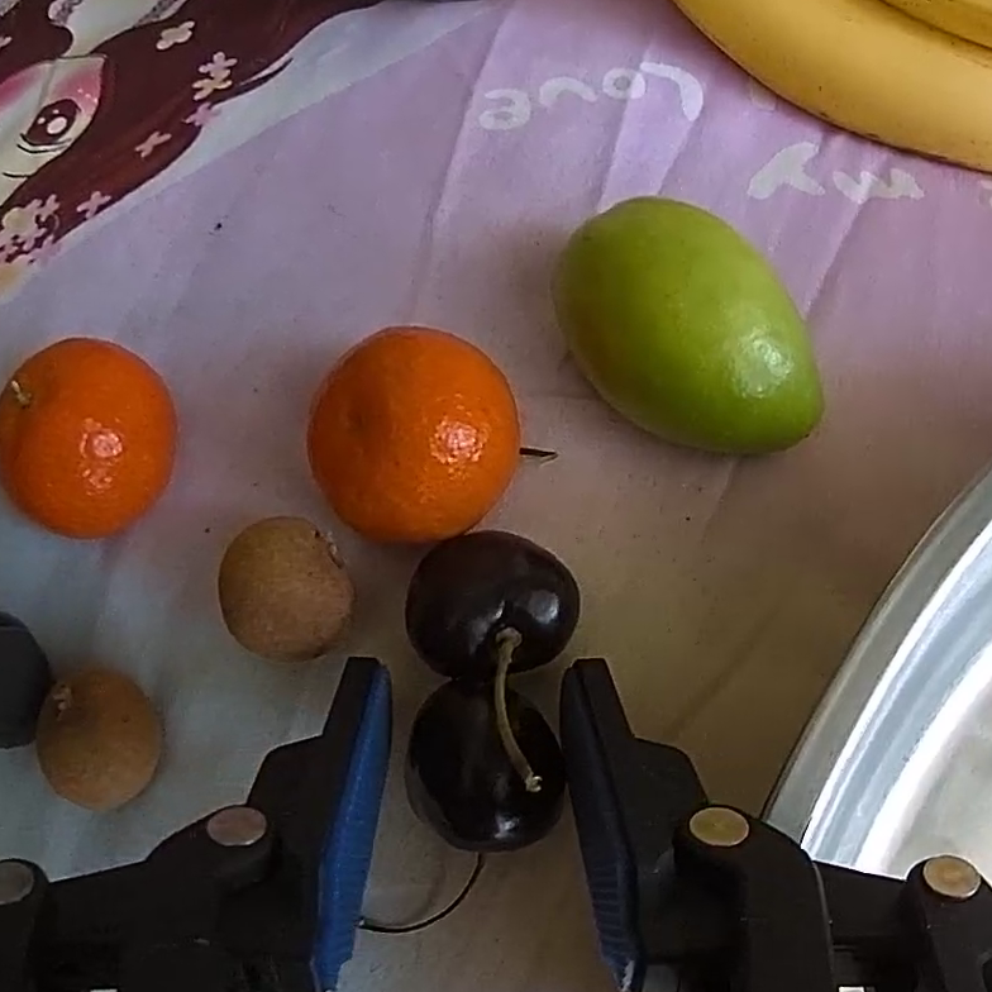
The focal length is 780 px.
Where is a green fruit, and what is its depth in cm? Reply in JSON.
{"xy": [690, 323], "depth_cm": 12.1}
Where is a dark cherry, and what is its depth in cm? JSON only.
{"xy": [485, 786], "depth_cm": 10.8}
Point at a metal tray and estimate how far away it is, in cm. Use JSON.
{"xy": [895, 724], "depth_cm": 9.9}
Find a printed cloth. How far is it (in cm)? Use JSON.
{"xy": [328, 190], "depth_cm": 17.5}
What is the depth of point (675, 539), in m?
0.136
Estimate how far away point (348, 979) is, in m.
0.114
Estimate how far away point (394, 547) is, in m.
0.142
